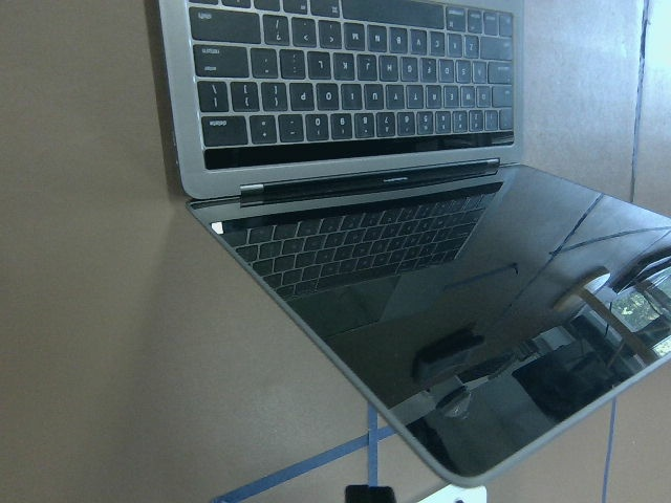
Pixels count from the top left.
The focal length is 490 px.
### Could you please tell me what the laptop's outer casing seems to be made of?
The casing seems to be made of grey metal.

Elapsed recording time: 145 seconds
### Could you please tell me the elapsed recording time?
145 seconds

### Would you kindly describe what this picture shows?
An open grey laptop with black keys and a dark, glossy screen sits on a brownish surface marked with blue lines, with reflections visible in its display.

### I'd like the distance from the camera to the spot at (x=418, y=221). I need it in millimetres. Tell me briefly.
288 mm, roughly.

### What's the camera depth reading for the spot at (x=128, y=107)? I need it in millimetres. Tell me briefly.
Looks like 252 mm.

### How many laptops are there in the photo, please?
There is one laptop.

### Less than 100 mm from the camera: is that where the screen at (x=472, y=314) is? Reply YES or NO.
NO

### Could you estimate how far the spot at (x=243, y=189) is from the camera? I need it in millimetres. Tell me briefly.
It's 287 mm away.

